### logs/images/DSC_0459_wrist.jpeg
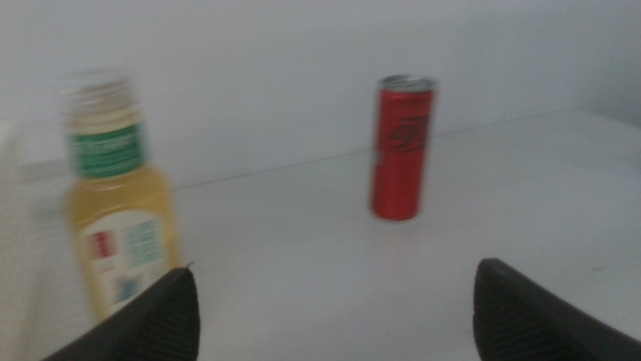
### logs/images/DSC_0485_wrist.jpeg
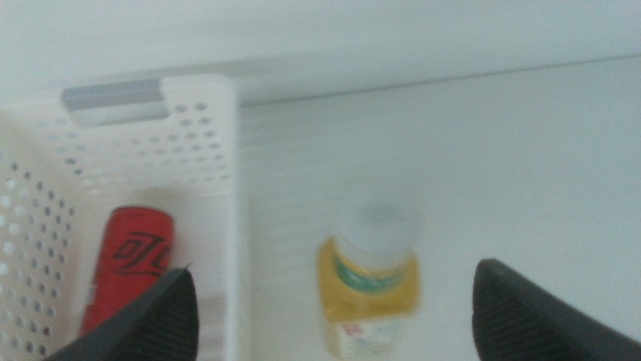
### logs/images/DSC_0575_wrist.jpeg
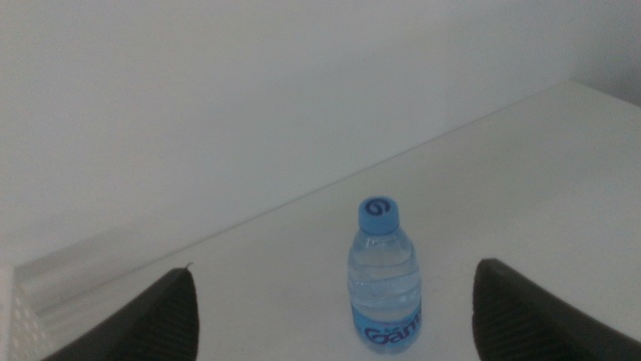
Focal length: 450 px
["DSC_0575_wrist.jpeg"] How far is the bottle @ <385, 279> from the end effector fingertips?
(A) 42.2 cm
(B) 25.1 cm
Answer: B
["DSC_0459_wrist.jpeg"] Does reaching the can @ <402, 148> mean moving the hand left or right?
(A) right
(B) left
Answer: A
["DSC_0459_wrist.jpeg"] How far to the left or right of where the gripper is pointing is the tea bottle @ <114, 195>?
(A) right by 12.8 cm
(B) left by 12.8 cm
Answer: B
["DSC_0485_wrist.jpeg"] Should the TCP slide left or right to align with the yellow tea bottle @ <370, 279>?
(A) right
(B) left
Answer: A
